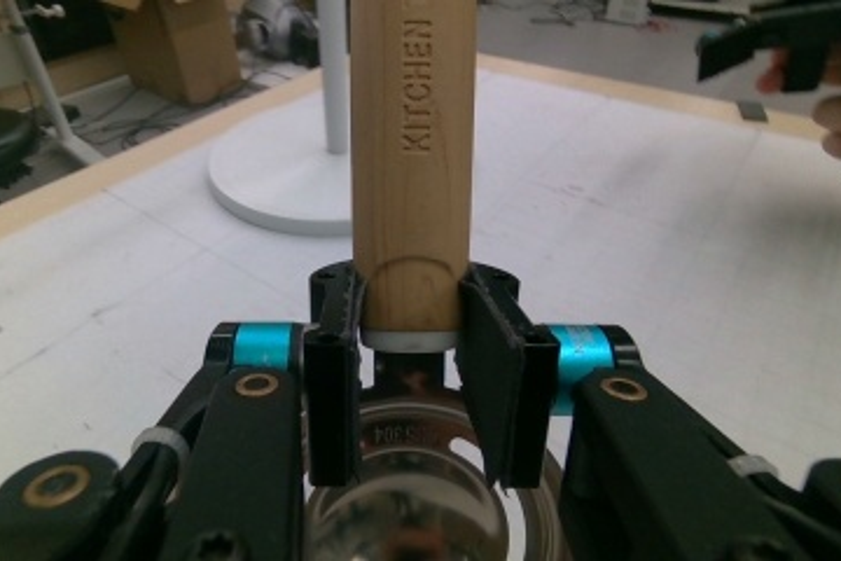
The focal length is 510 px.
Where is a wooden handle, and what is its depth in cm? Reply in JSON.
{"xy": [412, 36], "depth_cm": 8.9}
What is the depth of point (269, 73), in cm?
236.4
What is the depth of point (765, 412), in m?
0.225
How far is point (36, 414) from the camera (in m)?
0.236
